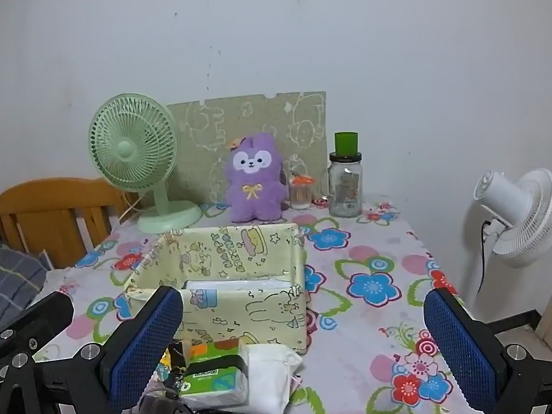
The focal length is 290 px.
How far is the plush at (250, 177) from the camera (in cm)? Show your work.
Physical span ≈ 12.3 cm
Edge pixels: (228, 178), (281, 176)
Span in pixels = √((281 - 228)² + (178 - 176)²) = 53 px
Depth = focal length × physical span / span in pixels = 290 × 12.3 / 53 = 67.3 cm
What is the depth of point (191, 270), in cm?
41.3
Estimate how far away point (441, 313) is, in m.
0.092
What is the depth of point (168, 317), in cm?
9.3
